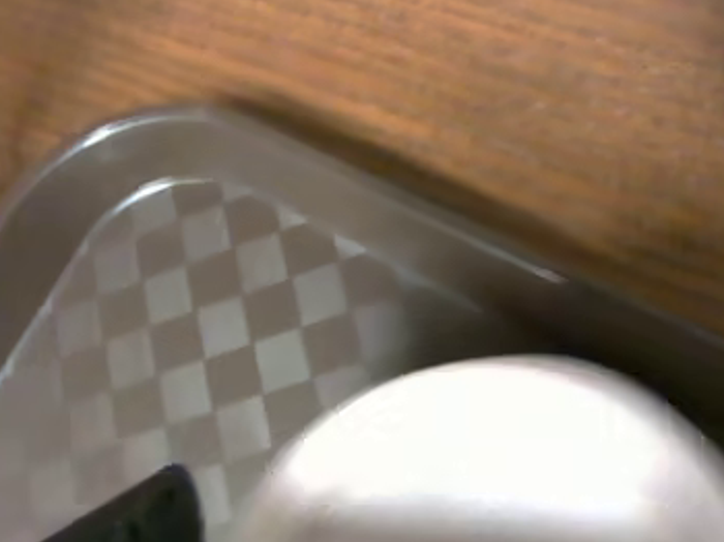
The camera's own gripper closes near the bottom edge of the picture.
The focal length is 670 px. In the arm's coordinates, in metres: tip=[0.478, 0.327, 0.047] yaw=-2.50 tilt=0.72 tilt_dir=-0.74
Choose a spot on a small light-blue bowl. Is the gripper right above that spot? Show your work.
Small light-blue bowl: at (511, 512)
Spot straight below the gripper: (462, 524)
Gap right in the image ≈ 0.010 m
Gap up in the image ≈ 0.004 m
Image right, in the arm's axes = (cos(yaw), sin(yaw)) = (cos(-2.50), sin(-2.50)) = (-0.801, -0.598)
Image up, in the arm's axes = (-sin(yaw), cos(yaw)) = (0.598, -0.801)
Move = gap right × image right + gap up × image up = 0.010 × (-0.801, -0.598) + 0.004 × (0.598, -0.801) = (-0.006, -0.009) m
Target = tip + move = (0.478, 0.327) + (-0.006, -0.009) = (0.472, 0.318) m
Distance to move = √((-0.006)² + (-0.009)²) = 0.011 m
Lined up (within 0.02 m)? 0.011 < 0.02, so yes
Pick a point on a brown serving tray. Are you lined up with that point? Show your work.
Brown serving tray: at (203, 303)
Spot straight below the gripper: (462, 524)
Gap right in the image ≈ -0.073 m
Gap up in the image ≈ 0.046 m
Image right, in the arm's axes = (cos(yaw), sin(yaw)) = (cos(-2.50), sin(-2.50)) = (-0.801, -0.598)
Image up, in the arm's axes = (-sin(yaw), cos(yaw)) = (0.598, -0.801)
Move = gap right × image right + gap up × image up = -0.073 × (-0.801, -0.598) + 0.046 × (0.598, -0.801) = (0.086, 0.007) m
Target = tip + move = (0.478, 0.327) + (0.086, 0.007) = (0.564, 0.334) m
Distance to move = √(0.086² + 0.007²) = 0.086 m
Lined up (within 0.02 m)? 0.086 ≥ 0.02, so no
